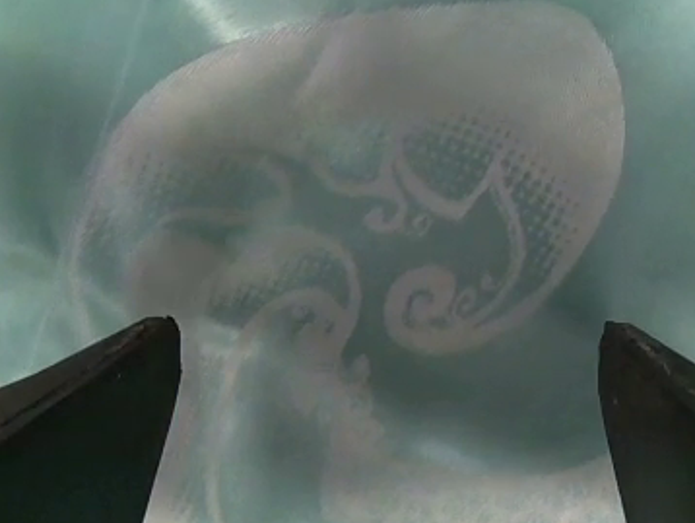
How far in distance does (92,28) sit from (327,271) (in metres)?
0.06

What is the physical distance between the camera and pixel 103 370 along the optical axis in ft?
0.39

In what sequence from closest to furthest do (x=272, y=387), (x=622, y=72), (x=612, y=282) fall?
(x=622, y=72)
(x=612, y=282)
(x=272, y=387)

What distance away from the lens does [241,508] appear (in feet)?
0.60

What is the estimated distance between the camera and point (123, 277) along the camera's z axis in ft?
0.51

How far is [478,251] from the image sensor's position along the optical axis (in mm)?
142

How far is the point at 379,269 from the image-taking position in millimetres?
147

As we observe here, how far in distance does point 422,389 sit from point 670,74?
7.9cm

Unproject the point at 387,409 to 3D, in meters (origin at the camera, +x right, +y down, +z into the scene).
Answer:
(0.009, 0.032, 0.164)

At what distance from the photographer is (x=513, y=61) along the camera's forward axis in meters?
0.12

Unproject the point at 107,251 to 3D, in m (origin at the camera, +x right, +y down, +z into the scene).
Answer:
(-0.046, -0.002, 0.153)

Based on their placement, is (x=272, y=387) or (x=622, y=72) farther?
(x=272, y=387)

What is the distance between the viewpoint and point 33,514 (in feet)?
0.33

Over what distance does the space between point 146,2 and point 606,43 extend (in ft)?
0.25

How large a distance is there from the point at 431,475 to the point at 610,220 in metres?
0.07

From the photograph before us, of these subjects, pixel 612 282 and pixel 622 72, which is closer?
pixel 622 72

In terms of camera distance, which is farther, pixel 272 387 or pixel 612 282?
pixel 272 387

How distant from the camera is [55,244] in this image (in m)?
0.15

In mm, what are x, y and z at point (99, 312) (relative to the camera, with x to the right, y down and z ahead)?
(-50, 10, 161)

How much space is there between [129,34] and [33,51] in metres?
0.02

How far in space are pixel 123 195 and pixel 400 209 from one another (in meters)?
0.05

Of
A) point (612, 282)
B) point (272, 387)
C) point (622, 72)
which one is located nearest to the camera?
point (622, 72)

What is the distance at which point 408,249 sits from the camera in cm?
14.3
